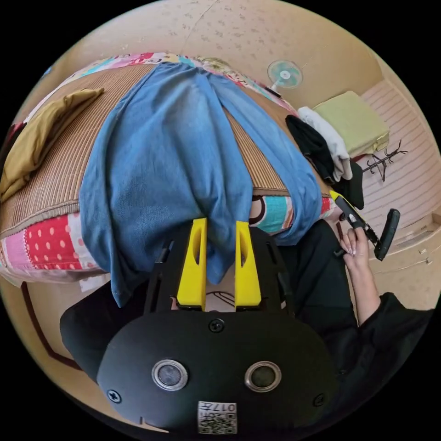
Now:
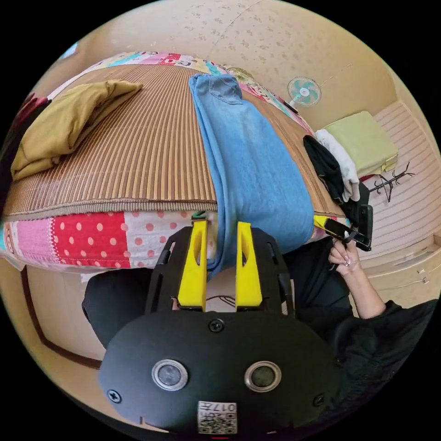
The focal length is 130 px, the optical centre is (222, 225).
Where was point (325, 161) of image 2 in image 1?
[310, 139]
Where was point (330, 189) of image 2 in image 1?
[319, 168]
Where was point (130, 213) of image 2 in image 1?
[73, 215]
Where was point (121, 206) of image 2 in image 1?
[66, 208]
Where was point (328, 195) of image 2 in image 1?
[317, 175]
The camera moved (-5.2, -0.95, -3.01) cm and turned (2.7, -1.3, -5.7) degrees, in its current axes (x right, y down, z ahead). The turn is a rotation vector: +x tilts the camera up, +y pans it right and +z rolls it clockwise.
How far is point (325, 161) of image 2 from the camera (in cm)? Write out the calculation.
Match in image 1: (310, 139)
Lens distortion: too large to triangulate
Depth ≈ 39.7 cm
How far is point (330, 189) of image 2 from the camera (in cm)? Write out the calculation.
Match in image 1: (319, 168)
Lens distortion: too large to triangulate
Depth ≈ 41.4 cm
